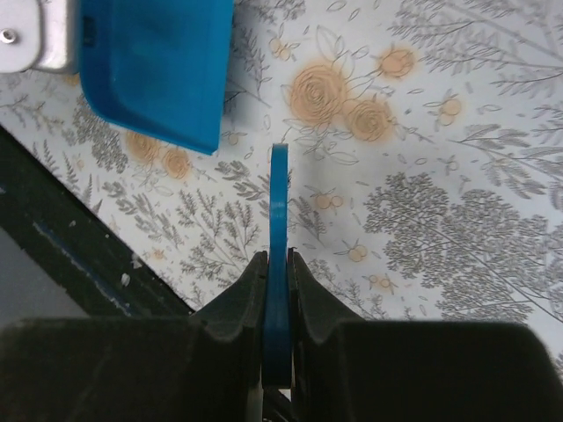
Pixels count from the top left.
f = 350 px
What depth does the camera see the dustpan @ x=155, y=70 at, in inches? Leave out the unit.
10.0

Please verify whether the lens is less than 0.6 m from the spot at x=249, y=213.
yes

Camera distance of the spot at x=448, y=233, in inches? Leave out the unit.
9.2

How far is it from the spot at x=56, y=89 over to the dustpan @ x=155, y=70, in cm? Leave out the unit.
16.3

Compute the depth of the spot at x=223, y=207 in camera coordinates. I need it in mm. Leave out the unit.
301

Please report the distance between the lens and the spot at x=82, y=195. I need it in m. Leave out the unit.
0.369

